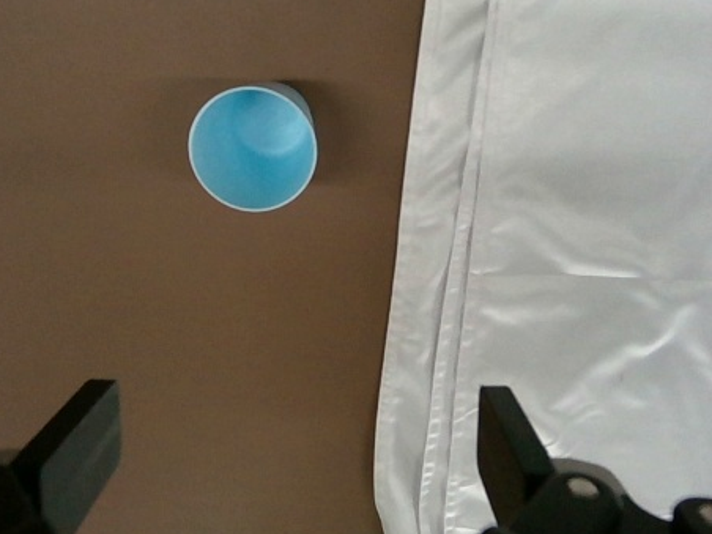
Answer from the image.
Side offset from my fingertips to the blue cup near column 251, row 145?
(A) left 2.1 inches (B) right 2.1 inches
A
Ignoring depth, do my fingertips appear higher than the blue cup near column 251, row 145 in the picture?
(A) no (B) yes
A
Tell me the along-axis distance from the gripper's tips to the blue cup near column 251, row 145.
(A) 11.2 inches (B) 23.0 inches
A
